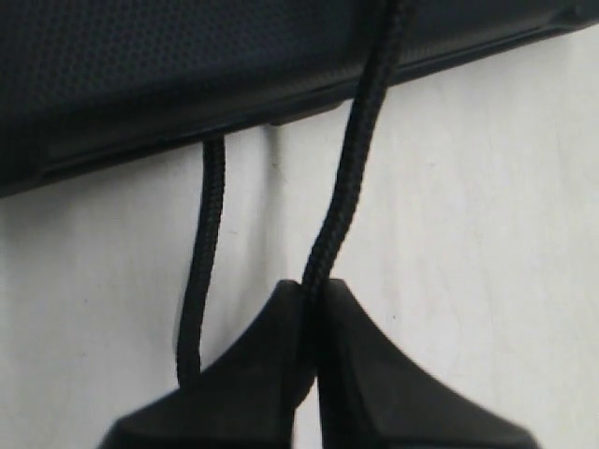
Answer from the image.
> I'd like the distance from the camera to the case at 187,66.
9.6 centimetres.
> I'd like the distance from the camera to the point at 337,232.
11.1 centimetres.
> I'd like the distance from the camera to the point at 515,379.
20.4 centimetres.
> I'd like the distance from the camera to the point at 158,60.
9.4 centimetres.
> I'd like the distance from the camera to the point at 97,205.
15.0 centimetres.
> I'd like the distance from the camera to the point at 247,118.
11.2 centimetres.
